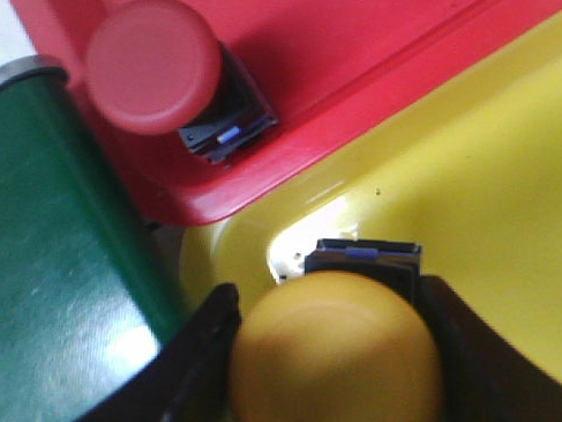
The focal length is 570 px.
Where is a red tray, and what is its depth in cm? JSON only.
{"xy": [351, 9], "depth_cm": 22.9}
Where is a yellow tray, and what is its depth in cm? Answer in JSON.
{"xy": [538, 175], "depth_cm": 21.8}
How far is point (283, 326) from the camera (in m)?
0.09
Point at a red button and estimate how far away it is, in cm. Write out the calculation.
Location: (154, 61)
Endpoints: (87, 65), (220, 65)
Size in pixels = 220 - 87 = 133 px
Real size: about 3.8 cm
Depth = focal length * real size / size in pixels = 570 * 3.8 / 133 = 16.3 cm
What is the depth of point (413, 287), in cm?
10.8
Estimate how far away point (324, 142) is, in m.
0.20
